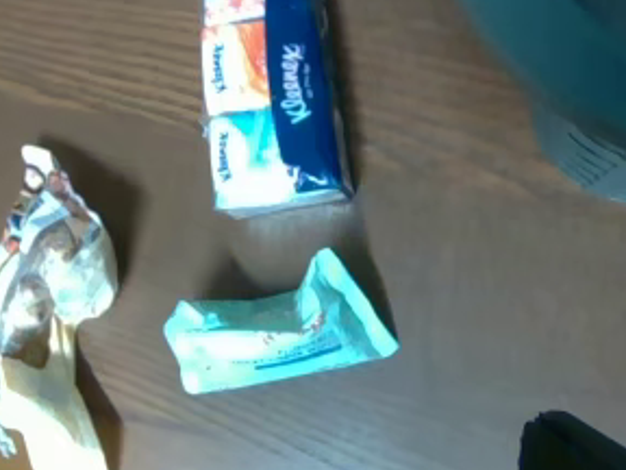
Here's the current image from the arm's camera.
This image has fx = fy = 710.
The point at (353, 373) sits 42 centimeters from the camera.
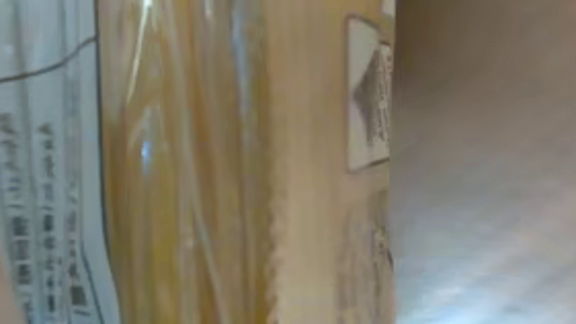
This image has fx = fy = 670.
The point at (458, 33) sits 12 centimeters from the camera.
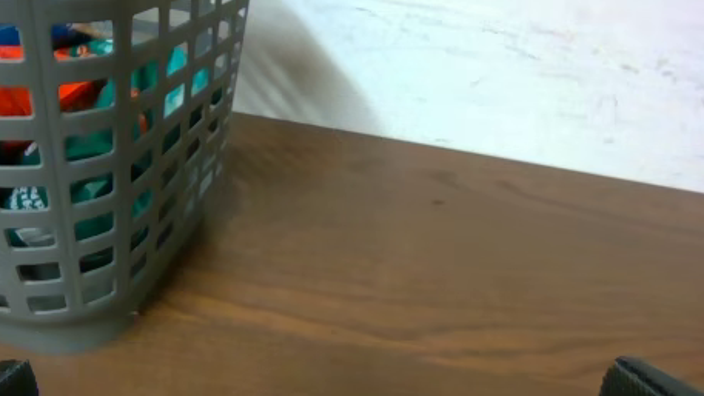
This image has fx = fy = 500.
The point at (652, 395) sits 8 centimeters from the camera.
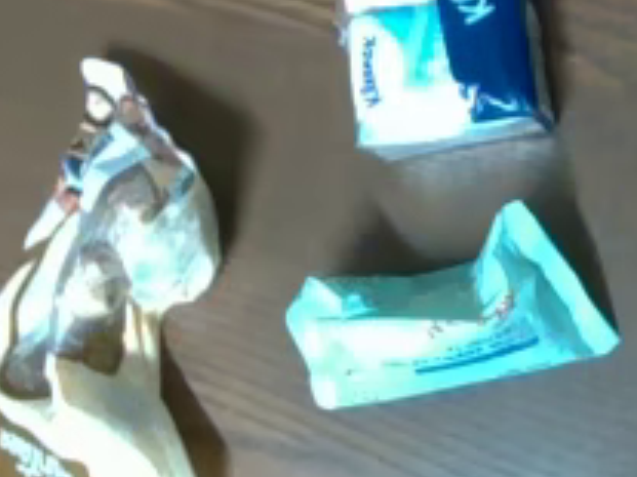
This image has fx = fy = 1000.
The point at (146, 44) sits 49 centimeters from the camera.
